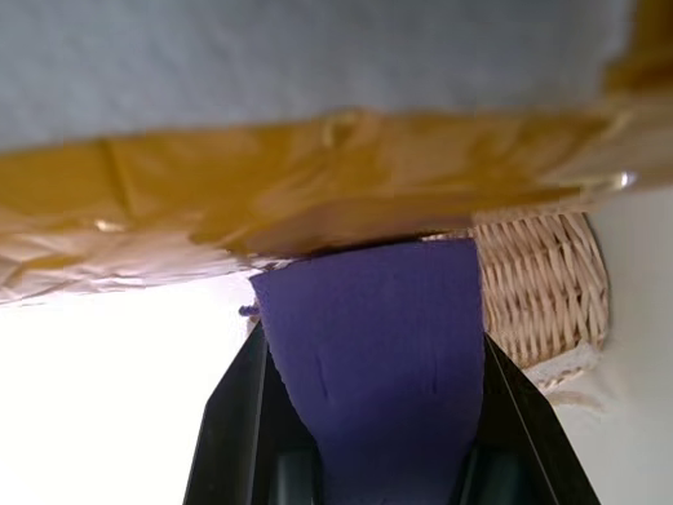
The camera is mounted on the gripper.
In the real scene, the surface at (503, 466) and the taped box near (287, 69) are separated by 52mm, point to point.
The distance from the camera to the surface at (22, 7) comes out to 40mm.
The direct distance between the surface at (315, 336) and the surface at (22, 7) works out to 43mm.
Taking depth into account, the surface at (381, 123) and the surface at (222, 249) are 25mm apart.
The depth at the surface at (508, 21) is 46mm.
